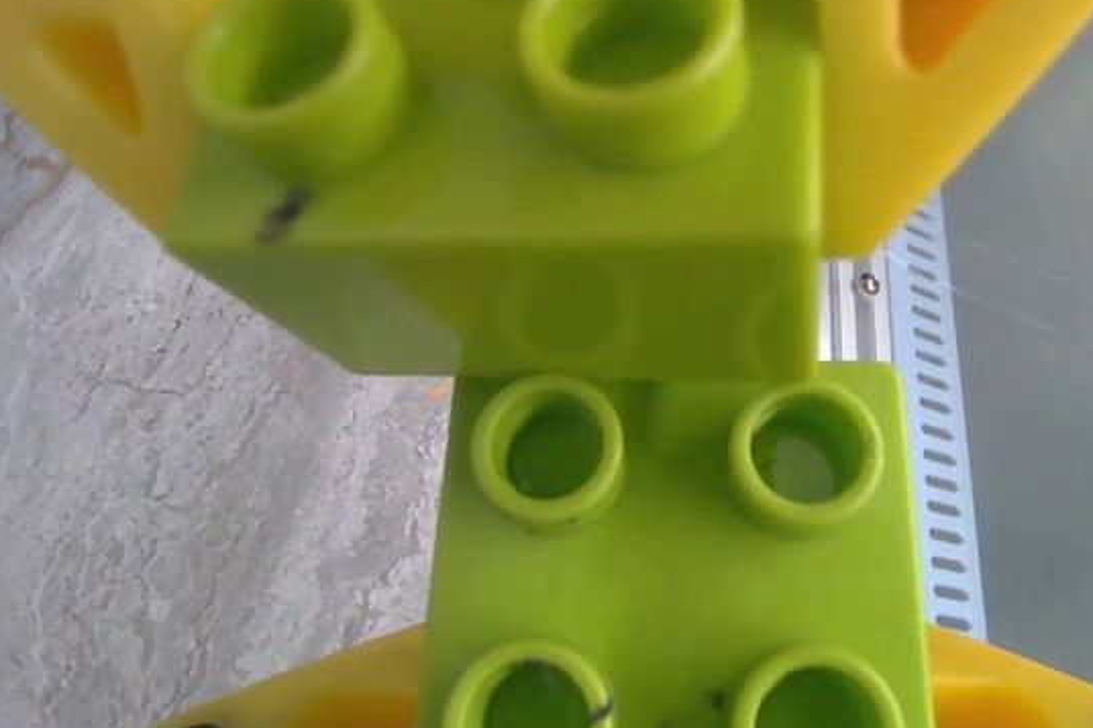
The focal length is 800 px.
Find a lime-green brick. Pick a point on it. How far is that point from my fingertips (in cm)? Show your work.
Where the fingertips would meet: pixel (667, 646), depth ≈ 9.3 cm
Lime-green brick: pixel (639, 580), depth ≈ 5.1 cm
Forward = object depth - fingertip depth = 5.1 - 9.3 = -4.2 cm
Right of the fingertips ≈ -0.2 cm
Down from the fingertips ≈ -2.0 cm
Straight-line distance = √(forward² + right² + down²) = √((-4.2)² + (-0.2)² + (-2.0)²) = 4.7 cm
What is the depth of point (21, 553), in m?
0.178
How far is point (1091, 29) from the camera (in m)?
0.555
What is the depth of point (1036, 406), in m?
0.371
